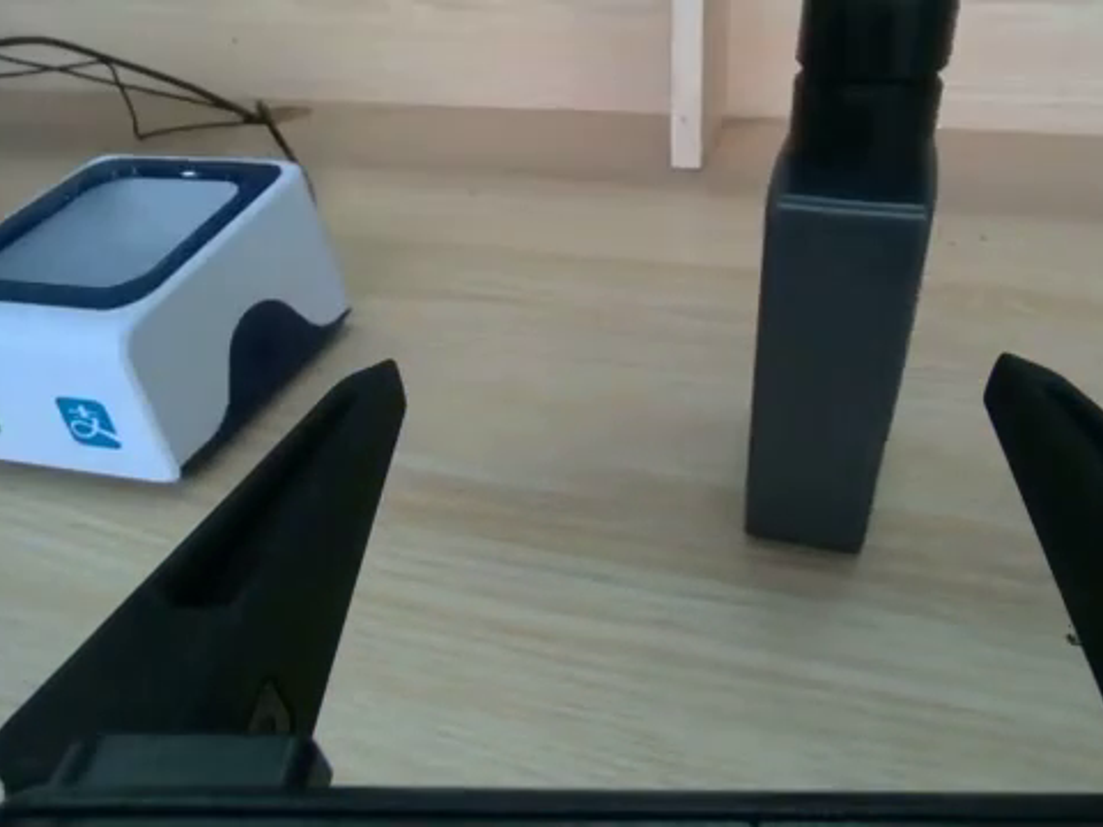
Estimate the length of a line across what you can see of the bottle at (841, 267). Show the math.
True size ≈ 3.4 cm
Edges: (763, 255), (919, 279)
Size in the image = √((919 − 763)² + (279 − 255)²) = 158 px
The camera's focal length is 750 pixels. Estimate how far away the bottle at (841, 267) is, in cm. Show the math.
Depth = focal length × true size ÷ size in the image = 750 × 3.4 ÷ 158 = 16.1 cm
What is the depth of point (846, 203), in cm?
15.5
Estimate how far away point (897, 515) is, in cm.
22.1
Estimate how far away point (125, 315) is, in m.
0.218
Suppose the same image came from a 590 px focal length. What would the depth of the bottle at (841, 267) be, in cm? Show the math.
Depth = focal length × true size ÷ size in the image = 590 × 3.4 ÷ 158 = 12.7 cm
